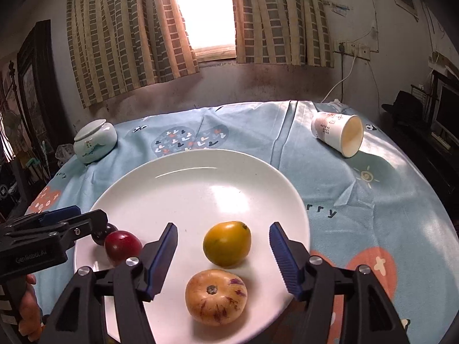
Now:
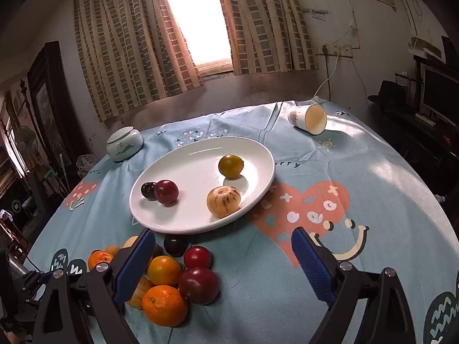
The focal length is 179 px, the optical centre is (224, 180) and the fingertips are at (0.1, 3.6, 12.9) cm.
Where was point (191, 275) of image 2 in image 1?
out of view
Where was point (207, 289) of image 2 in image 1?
out of view
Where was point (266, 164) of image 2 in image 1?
[289, 209]
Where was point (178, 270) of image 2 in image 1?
out of view
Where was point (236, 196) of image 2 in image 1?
[239, 304]
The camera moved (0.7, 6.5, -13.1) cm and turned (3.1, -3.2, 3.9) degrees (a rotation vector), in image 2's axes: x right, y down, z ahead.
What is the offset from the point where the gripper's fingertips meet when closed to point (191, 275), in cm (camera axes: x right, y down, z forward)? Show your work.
In image 1: out of view, so can't triangulate
Depth by eye ≈ 15.2 cm
Right of the camera ≈ -3.2 cm
Down from the camera ≈ 9.1 cm
Offset = (right, down, depth) - fingertips = (-3.2, 9.1, 15.2) - (0.1, 3.6, 12.9) = (-3.3, 5.5, 2.3) cm
Between the fingers? no
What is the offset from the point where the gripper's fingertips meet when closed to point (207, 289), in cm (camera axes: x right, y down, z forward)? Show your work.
In image 1: out of view, so can't triangulate
Depth by eye ≈ 14.4 cm
Right of the camera ≈ -1.6 cm
Down from the camera ≈ 10.2 cm
Offset = (right, down, depth) - fingertips = (-1.6, 10.2, 14.4) - (0.1, 3.6, 12.9) = (-1.7, 6.6, 1.5) cm
Between the fingers? no
